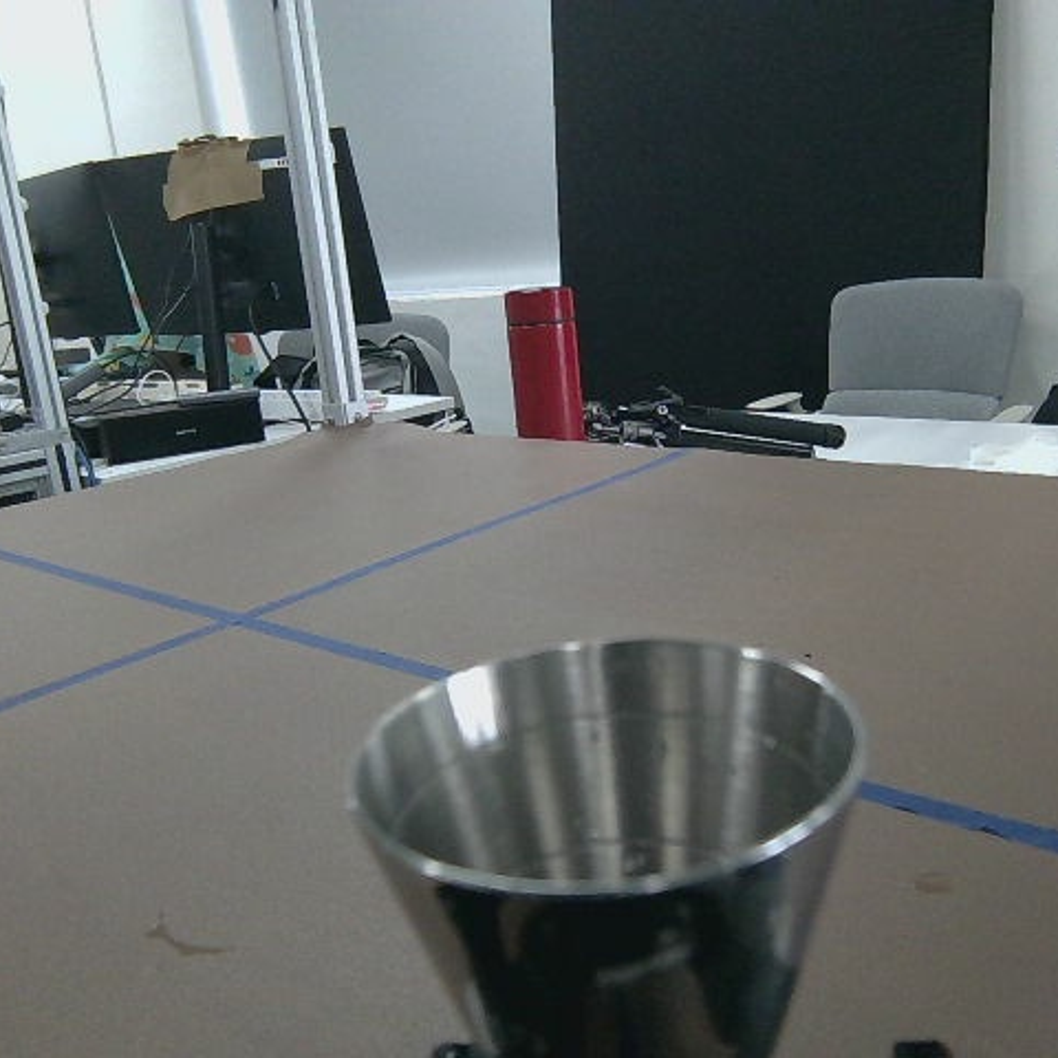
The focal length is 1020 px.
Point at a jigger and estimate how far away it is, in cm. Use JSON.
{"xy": [598, 821], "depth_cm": 11.8}
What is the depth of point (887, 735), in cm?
33.6
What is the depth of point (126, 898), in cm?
27.8
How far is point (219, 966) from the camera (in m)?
0.248
